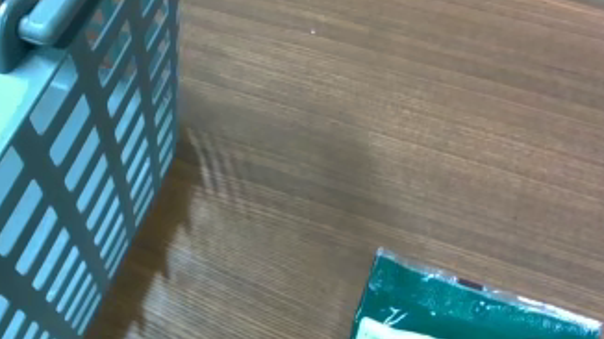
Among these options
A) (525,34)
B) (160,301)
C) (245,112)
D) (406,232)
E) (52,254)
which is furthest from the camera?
(525,34)

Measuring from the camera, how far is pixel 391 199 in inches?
17.33

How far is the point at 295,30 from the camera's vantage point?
0.505 meters

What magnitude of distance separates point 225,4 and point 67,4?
387 millimetres

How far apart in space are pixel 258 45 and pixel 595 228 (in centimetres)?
27.5

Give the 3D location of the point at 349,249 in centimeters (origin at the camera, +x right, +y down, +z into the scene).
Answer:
(3.0, 5.4, 42.0)

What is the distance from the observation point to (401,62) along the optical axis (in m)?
0.497

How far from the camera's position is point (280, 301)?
15.72 inches

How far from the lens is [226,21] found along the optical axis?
0.507 m

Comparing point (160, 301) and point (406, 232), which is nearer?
point (160, 301)

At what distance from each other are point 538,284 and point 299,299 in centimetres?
15.4

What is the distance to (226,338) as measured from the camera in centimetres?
38.5

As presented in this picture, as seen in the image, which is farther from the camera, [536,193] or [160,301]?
[536,193]

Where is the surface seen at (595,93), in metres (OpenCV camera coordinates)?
(0.215, -0.057, 0.492)

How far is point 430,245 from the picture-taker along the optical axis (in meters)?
0.426

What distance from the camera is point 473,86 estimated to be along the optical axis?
490mm

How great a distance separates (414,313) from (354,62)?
205 mm

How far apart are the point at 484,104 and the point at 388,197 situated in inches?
4.32

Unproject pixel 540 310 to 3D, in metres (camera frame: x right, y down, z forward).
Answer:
(0.145, 0.088, 0.407)

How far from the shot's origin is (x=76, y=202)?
8.94 inches

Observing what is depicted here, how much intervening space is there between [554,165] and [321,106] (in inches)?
6.62

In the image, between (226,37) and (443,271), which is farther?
(226,37)

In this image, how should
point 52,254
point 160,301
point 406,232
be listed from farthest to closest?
point 406,232, point 160,301, point 52,254
